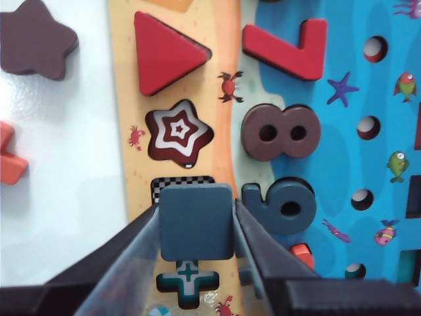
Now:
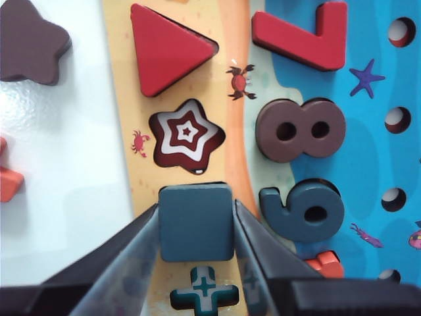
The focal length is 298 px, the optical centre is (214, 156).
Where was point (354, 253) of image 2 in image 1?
[325, 246]
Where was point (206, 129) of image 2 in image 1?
[197, 127]
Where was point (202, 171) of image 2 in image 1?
[192, 165]
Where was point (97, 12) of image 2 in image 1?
[102, 16]
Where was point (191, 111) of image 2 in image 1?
[184, 110]
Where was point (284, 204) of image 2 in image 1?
[264, 199]
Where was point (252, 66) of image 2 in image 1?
[241, 73]
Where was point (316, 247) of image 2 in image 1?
[290, 239]
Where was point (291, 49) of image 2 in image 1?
[276, 60]
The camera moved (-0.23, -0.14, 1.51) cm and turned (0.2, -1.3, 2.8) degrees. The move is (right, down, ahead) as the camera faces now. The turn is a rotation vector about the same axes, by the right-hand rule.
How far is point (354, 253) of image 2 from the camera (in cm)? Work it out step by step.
Match in image 1: (325, 246)
Lens distortion: small
With the camera's turn undone = (325, 246) rotated by (-0.2, 1.3, -2.8) degrees = (337, 242)
Disparity in x = 337 - 354 = -17 px
Pixels from centre = 337 - 214 = 123 px
Depth = (focal length · move right - pixels from centre · move ahead) / disparity = (298 · (-0.23) - 123 · 1.51) / (-17) = (-68.54 - 185.73) / (-17) = -254.27 / (-17) = 15.0 cm
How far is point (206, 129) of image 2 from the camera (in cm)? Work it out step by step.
Match in image 1: (197, 127)
Lens distortion: small
With the camera's turn undone = (197, 127) rotated by (-0.2, 1.3, -2.8) degrees = (202, 129)
Disparity in x = 202 - 206 = -4 px, too small to triangulate
Depth ≈ 14.5 cm
